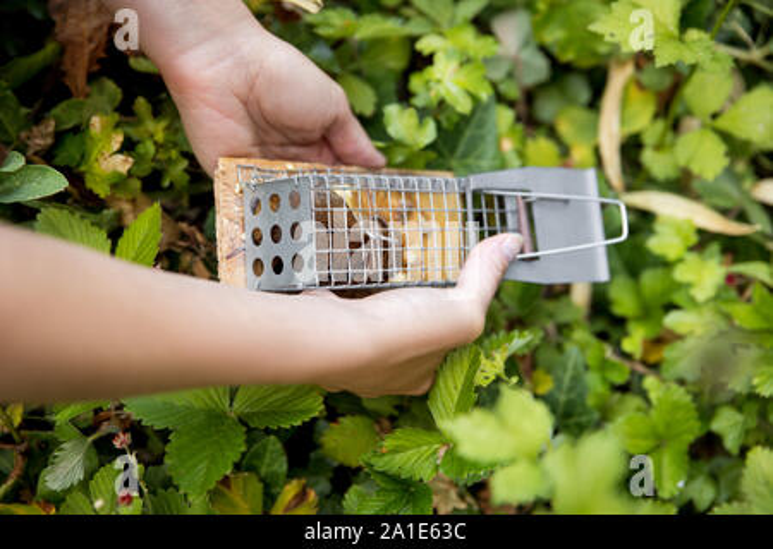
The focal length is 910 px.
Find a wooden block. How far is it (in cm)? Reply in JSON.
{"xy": [354, 201], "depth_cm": 48.6}
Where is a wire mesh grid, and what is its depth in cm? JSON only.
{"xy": [373, 229], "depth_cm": 48.5}
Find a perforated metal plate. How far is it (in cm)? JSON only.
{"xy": [279, 235], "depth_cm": 48.0}
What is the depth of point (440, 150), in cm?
59.7
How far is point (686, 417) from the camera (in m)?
0.532
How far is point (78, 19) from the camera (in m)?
0.531
